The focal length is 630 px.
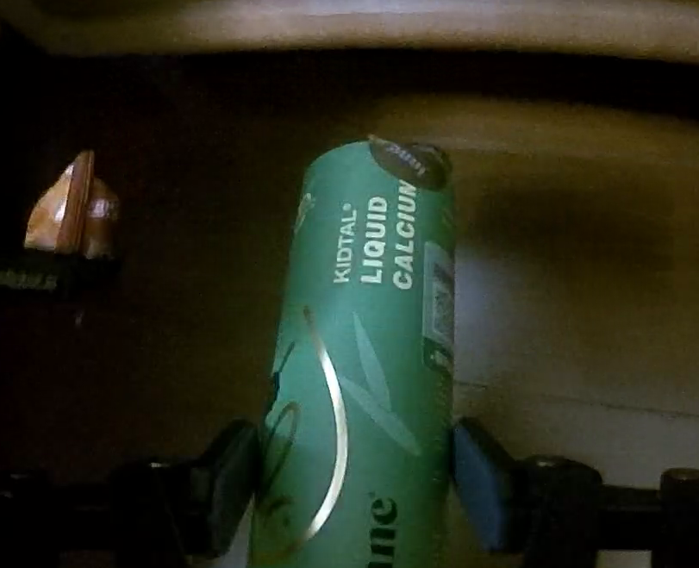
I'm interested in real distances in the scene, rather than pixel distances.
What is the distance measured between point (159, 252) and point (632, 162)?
29.9 centimetres

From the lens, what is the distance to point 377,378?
0.429 ft

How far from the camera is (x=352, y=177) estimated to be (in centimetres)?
15.5

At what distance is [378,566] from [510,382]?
20.8 centimetres

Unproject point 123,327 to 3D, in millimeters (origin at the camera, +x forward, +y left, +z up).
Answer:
(401, 149, -28)

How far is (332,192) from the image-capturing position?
15.6cm

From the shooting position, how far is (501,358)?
1.026ft

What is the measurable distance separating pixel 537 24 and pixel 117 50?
226mm

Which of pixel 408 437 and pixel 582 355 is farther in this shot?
pixel 582 355

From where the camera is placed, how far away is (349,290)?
0.140m

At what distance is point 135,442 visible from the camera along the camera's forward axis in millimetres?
374

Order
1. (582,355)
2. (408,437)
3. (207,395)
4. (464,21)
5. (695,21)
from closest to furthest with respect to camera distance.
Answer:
1. (408,437)
2. (695,21)
3. (464,21)
4. (582,355)
5. (207,395)

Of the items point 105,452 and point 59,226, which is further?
point 105,452

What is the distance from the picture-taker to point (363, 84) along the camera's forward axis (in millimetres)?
397

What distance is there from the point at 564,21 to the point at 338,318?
6.99 inches

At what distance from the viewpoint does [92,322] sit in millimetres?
413

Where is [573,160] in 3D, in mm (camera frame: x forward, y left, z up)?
(333, -124, 68)

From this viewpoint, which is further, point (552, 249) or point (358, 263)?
point (552, 249)

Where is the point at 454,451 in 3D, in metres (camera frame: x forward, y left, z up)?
(0.133, -0.023, -0.036)

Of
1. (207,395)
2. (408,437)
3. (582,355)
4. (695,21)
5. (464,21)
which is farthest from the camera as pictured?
(207,395)

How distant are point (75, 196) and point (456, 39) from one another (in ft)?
0.563

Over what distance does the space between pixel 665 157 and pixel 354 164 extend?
23.7 centimetres

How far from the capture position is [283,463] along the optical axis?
0.416 ft
